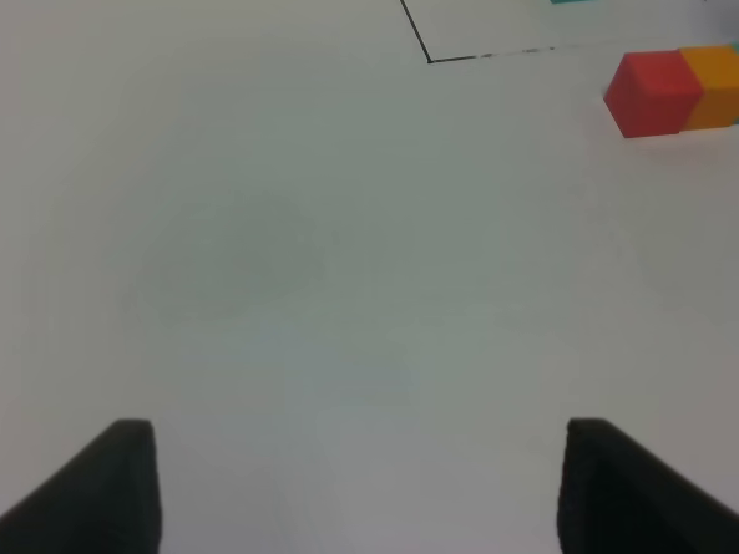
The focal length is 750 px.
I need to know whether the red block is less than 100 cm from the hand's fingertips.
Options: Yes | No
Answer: Yes
